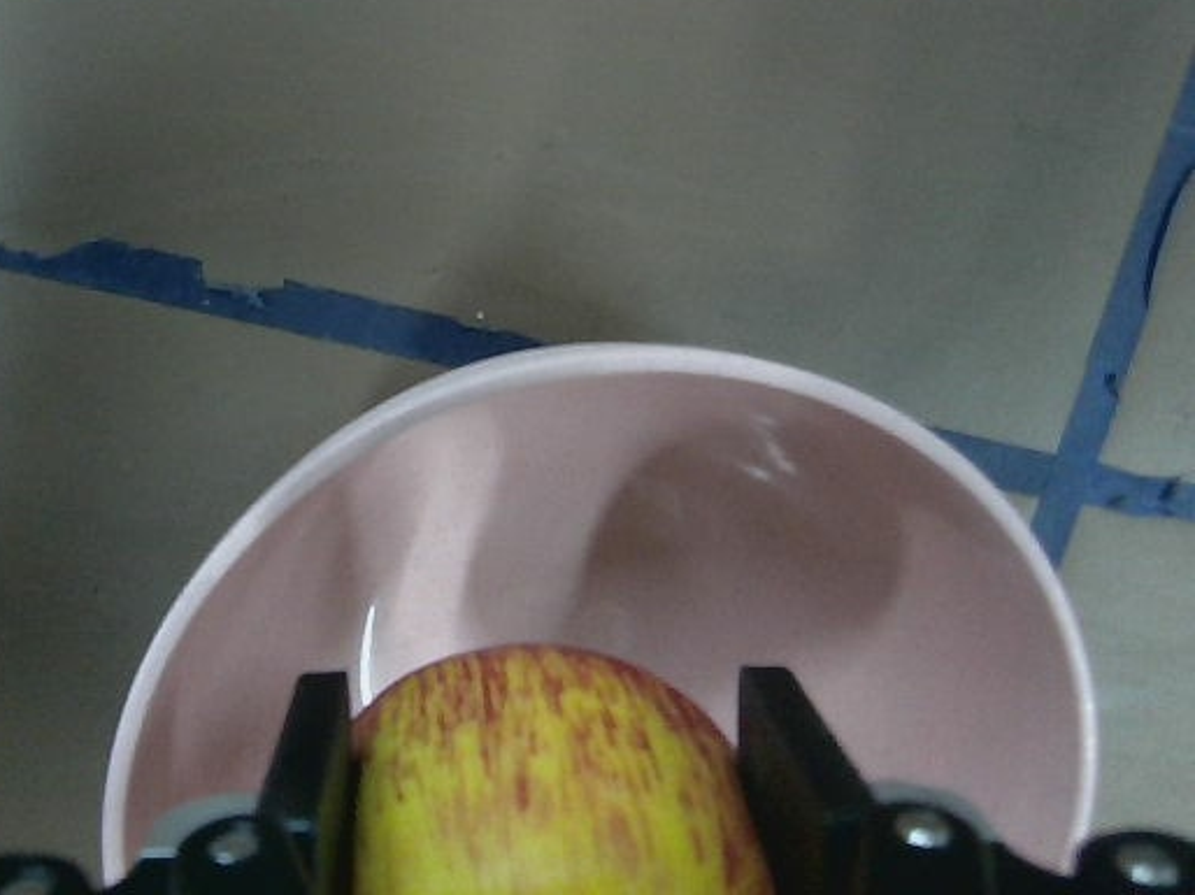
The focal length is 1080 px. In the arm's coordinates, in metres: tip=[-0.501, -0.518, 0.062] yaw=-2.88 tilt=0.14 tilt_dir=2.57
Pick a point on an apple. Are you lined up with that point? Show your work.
Apple: pixel (531, 768)
Going straight down, the gripper lands at: (490, 562)
Offset right in the picture ≈ -0.006 m (measured parallel to the ground, though from here the point appears right of the landing spot)
Offset up in the picture ≈ 0.013 m (measured parallel to the ground, though from here the point appears below the landing spot)
Picture right, in the arm's axes = (cos(yaw), sin(yaw)) = (cos(-2.88), sin(-2.88)) = (-0.966, -0.259)
Picture up, in the arm's axes = (-sin(yaw), cos(yaw)) = (0.259, -0.966)
Move = offset right × picture right + offset up × picture up = -0.006 × (-0.966, -0.259) + 0.013 × (0.259, -0.966) = (0.009, -0.011) m
Goal = tip + move = (-0.501, -0.518) + (0.009, -0.011) = (-0.492, -0.529) m
Distance to move = √(0.009² + (-0.011)²) = 0.014 m
Lined up (within 0.02 m)? 0.014 < 0.02, so yes
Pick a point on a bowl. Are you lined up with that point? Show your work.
Bowl: pixel (696, 512)
Going straight down, the gripper lands at: (490, 562)
Offset right in the picture ≈ 0.041 m
Offset up in the picture ≈ 0.011 m
Picture right, in the arm's axes = (cos(yaw), sin(yaw)) = (cos(-2.88), sin(-2.88)) = (-0.966, -0.259)
Picture up, in the arm's axes = (-sin(yaw), cos(yaw)) = (0.259, -0.966)
Move = offset right × picture right + offset up × picture up = 0.041 × (-0.966, -0.259) + 0.011 × (0.259, -0.966) = (-0.037, -0.021) m
Goal = tip + move = (-0.501, -0.518) + (-0.037, -0.021) = (-0.538, -0.539) m
Distance to move = √((-0.037)² + (-0.021)²) = 0.043 m
Lined up (within 0.02 m)? 0.043 ≥ 0.02, so no
